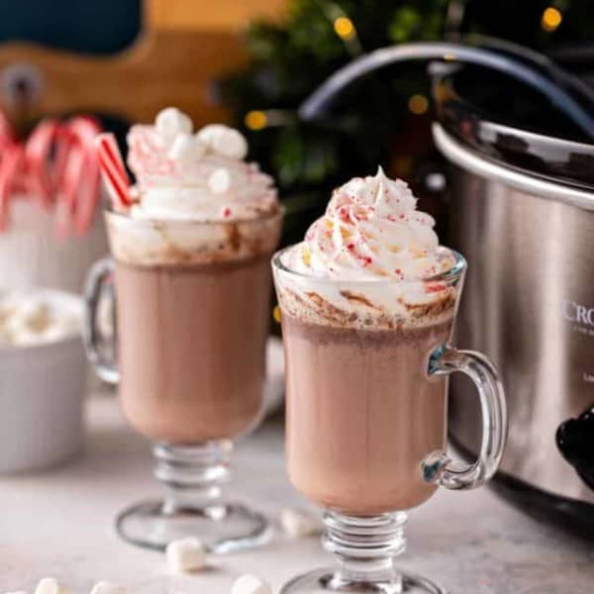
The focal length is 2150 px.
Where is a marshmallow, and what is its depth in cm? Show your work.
Position in the image: (224, 141)
Edges: (200, 130), (247, 151)
Apparent size = √((247 − 200)² + (151 − 130)²) = 51 px
Real size ≈ 2.3 cm
Distance = focal length × real size ÷ apparent size = 2150 × 2.3 ÷ 51 = 97.0 cm
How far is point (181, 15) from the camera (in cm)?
137.5
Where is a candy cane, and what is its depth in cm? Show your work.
Position in the image: (80, 176)
Edges: (76, 232), (84, 116)
Apparent size = √((84 − 76)² + (232 − 116)²) = 116 px
Real size ≈ 6.4 cm
Distance = focal length × real size ÷ apparent size = 2150 × 6.4 ÷ 116 = 118.6 cm
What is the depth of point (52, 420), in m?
1.084
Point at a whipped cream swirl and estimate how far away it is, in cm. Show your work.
Position in the image: (371, 235)
Edges: (288, 254), (433, 229)
Apparent size = √((433 − 288)² + (254 − 229)²) = 147 px
Real size ≈ 6.0 cm
Distance = focal length × real size ÷ apparent size = 2150 × 6.0 ÷ 147 = 87.8 cm
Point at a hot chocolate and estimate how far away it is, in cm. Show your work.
Position in the image: (186, 319)
Edges: (183, 114), (192, 536)
Apparent size = √((192 − 183)² + (536 − 114)²) = 422 px
Real size ≈ 19.1 cm
Distance = focal length × real size ÷ apparent size = 2150 × 19.1 ÷ 422 = 97.3 cm
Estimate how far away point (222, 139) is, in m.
0.975
